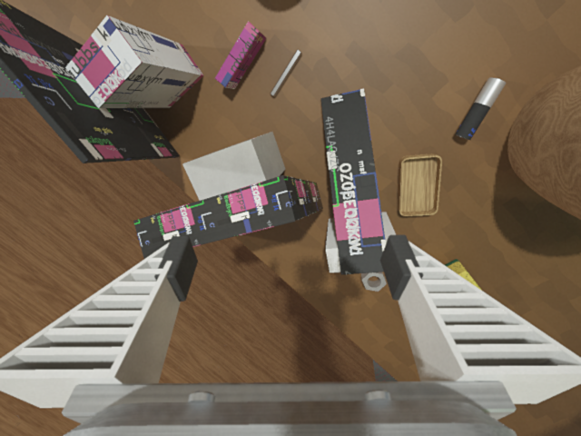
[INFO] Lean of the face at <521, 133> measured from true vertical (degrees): 8°
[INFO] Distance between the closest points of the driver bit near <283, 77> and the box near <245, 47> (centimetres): 3.8 centimetres
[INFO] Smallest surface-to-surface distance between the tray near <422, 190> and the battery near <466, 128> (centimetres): 2.9 centimetres
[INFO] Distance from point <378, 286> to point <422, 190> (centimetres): 15.8 centimetres
